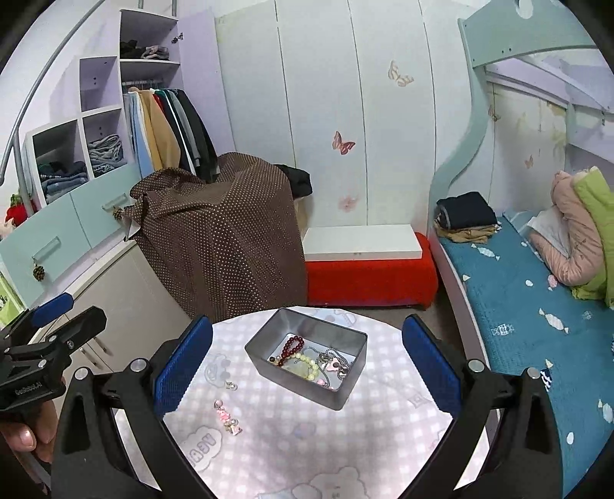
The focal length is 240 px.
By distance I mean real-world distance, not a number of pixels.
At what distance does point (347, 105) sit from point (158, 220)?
3.392 feet

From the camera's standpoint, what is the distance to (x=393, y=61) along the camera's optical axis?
863 millimetres

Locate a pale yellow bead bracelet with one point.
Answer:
(303,365)

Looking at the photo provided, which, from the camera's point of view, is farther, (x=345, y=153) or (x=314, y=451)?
(x=345, y=153)

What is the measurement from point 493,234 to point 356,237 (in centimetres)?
79.6

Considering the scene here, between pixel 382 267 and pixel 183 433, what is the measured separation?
3.444ft

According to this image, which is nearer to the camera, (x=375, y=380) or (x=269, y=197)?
(x=375, y=380)

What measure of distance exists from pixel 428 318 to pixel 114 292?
1485 mm

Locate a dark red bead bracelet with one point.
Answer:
(292, 346)

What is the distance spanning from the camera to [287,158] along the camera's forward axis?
1.265m

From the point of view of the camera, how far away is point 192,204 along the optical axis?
67.4 cm

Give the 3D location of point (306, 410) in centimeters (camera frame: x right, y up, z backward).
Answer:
(0.0, -21.5, -26.6)

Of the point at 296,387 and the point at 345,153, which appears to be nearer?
the point at 296,387

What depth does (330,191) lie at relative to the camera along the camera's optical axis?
4.348 ft

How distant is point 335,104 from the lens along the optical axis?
1060 mm

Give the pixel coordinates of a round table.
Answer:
(384, 441)

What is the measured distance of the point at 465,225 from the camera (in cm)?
96.6

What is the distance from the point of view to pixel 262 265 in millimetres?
824

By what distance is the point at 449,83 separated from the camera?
0.843 meters

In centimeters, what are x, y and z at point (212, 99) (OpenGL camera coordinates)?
(-53.5, 85.2, -106.7)
